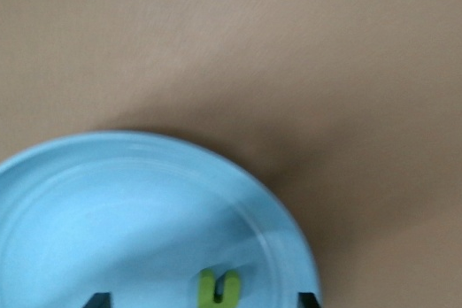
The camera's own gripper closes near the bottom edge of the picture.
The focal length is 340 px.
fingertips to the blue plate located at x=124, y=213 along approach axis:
2.3 centimetres
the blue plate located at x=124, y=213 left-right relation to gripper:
left
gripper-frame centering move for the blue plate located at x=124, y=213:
4.5 centimetres left, 3.9 centimetres up
